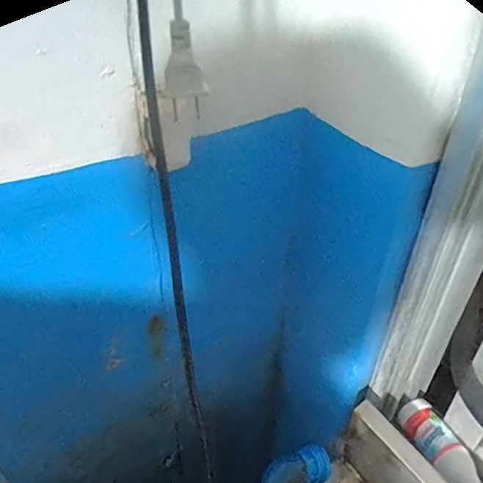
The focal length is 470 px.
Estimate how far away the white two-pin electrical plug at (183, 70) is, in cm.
25.1
